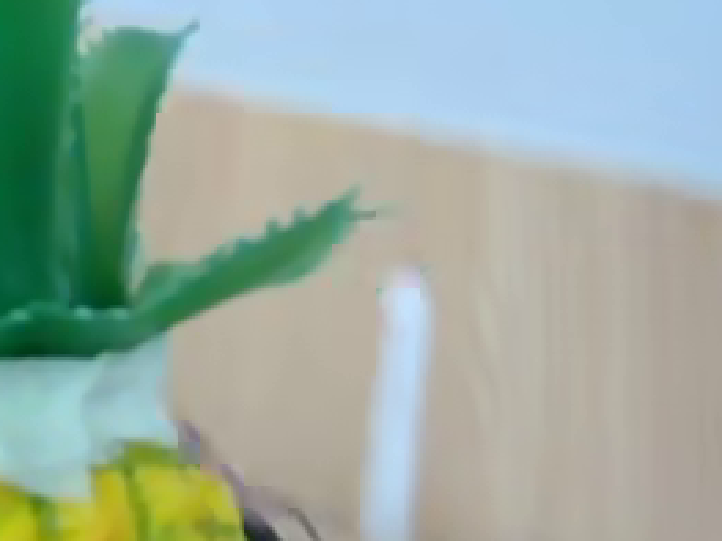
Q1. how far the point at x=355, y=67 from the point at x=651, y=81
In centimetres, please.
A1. 9.6 cm

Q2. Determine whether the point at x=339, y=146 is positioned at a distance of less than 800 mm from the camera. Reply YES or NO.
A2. YES

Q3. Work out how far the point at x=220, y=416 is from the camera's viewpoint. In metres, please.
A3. 0.300 m

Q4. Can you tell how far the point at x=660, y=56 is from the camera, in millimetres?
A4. 373 mm

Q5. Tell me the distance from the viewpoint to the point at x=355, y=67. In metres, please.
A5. 0.364 m

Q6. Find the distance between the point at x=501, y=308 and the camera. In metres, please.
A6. 0.336 m

